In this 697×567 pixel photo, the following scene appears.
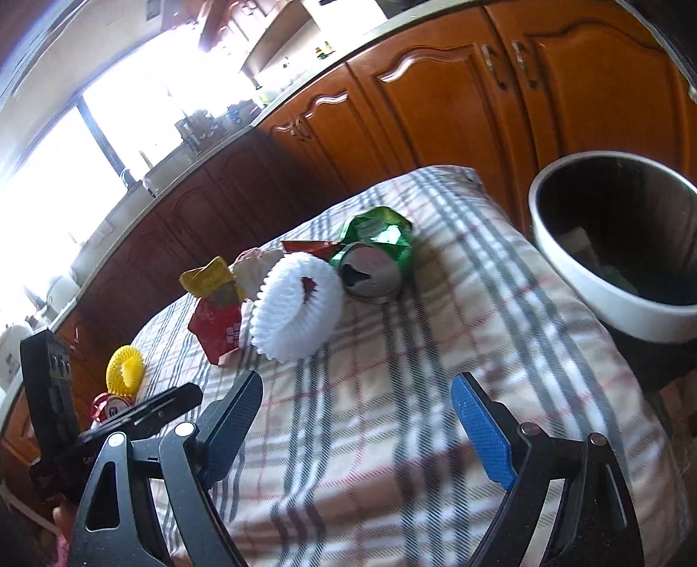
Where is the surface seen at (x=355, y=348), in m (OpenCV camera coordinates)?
(0.005, 0.046, 0.189)

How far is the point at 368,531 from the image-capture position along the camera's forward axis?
0.092 metres

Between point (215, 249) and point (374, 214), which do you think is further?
point (215, 249)

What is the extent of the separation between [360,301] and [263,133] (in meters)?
1.436

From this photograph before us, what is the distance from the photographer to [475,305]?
0.159 meters

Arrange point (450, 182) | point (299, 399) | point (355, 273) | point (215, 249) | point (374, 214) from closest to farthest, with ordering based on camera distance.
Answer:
point (299, 399), point (355, 273), point (374, 214), point (450, 182), point (215, 249)

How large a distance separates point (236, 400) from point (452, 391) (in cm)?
9.1

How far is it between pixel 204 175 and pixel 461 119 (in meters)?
1.283

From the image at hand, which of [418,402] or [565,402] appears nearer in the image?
[565,402]

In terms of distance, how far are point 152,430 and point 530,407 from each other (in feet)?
0.717

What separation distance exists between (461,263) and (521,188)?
1.854ft

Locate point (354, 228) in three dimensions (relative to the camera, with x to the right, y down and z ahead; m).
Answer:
(0.005, -0.051, 0.247)

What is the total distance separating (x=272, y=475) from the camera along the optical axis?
140 mm

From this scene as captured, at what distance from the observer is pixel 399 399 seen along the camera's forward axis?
14.5 cm

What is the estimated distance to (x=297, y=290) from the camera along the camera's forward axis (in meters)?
0.179

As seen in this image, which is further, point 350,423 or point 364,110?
point 364,110

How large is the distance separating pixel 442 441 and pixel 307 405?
10.3 cm

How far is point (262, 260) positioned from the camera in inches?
9.73

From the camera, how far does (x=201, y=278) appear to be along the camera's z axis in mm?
238

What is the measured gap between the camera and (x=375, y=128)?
0.771m

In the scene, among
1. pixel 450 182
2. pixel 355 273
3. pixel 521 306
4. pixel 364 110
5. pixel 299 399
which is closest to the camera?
pixel 521 306

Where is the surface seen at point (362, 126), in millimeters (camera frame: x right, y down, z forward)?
(45, -529, 798)

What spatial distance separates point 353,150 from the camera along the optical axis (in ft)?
3.069
